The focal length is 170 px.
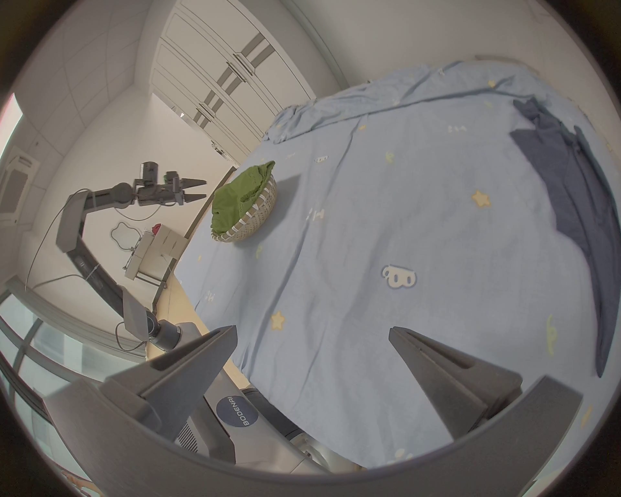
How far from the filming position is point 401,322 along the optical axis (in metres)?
0.196

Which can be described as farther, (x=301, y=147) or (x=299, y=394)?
(x=301, y=147)

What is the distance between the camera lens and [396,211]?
0.280 meters

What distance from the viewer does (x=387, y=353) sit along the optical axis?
0.613 ft

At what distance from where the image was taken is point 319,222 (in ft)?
1.212

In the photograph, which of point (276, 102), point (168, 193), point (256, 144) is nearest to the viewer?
point (168, 193)

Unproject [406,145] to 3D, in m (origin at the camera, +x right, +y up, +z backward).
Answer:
(0.239, 0.256, -0.340)

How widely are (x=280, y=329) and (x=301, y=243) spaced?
7.18 inches

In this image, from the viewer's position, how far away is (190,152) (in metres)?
2.447

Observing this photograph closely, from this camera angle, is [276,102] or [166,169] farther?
[166,169]

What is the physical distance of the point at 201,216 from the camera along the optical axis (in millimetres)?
3004

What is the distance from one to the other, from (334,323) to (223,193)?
555 millimetres

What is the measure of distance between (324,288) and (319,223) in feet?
0.496

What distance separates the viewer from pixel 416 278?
0.699 ft

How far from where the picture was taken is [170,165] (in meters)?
2.247

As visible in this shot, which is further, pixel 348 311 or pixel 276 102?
pixel 276 102

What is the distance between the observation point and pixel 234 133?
1600 mm

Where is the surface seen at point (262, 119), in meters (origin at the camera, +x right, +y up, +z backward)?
(-0.463, 1.244, -1.337)

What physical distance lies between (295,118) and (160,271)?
3.706m

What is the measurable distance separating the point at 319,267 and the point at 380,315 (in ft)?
0.461

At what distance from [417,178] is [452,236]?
0.469 feet

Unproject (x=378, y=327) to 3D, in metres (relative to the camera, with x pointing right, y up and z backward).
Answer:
(0.096, -0.109, -0.210)

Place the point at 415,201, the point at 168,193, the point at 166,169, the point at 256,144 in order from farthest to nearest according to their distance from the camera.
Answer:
1. the point at 166,169
2. the point at 256,144
3. the point at 168,193
4. the point at 415,201
